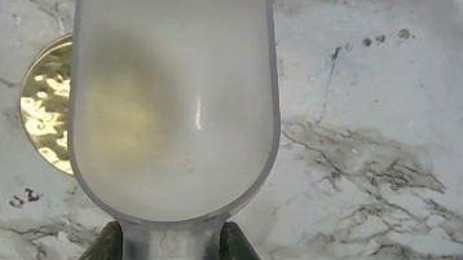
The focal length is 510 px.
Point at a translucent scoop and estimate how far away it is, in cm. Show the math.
Position in the image: (175, 113)
Endpoints: (78, 177), (264, 177)
Apparent size = 264 - 78 = 186 px
True size ≈ 4.9 cm
Distance = focal length · true size / apparent size = 510 · 4.9 / 186 = 13.4 cm
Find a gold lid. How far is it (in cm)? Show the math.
Position in the image: (45, 89)
Endpoints: (45, 47), (45, 159)
Apparent size = 159 - 47 = 112 px
True size ≈ 6.3 cm
Distance = focal length · true size / apparent size = 510 · 6.3 / 112 = 28.7 cm
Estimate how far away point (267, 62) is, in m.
0.143
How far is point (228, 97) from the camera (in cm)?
13.6
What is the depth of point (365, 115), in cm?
28.2
